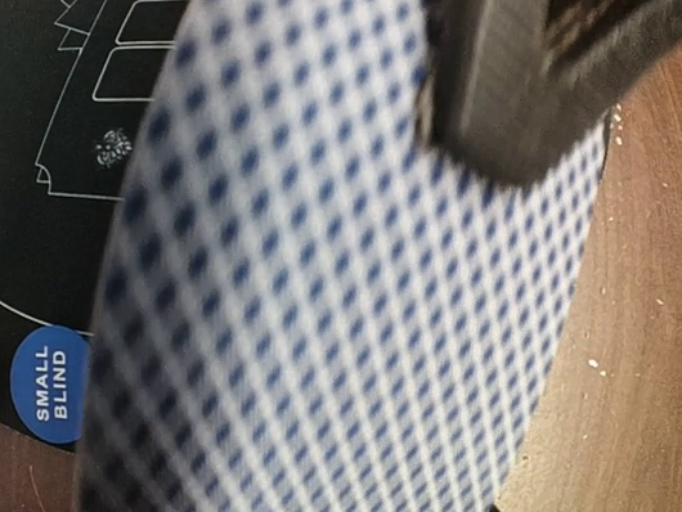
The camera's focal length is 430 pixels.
camera range to the spot at (41, 215) ... 6.4 inches.
distance from camera to the spot at (30, 499) ... 5.3 inches.
camera depth of the spot at (106, 138) ... 6.8 inches.
depth at the spot at (662, 146) ... 7.5 inches.
the spot at (44, 8) camera distance ... 7.7 inches.
the spot at (49, 274) z-depth ... 6.2 inches.
the spot at (1, 173) camera range ... 6.6 inches.
straight-line distance the spot at (1, 173) to the spot at (44, 8) ... 4.5 inches.
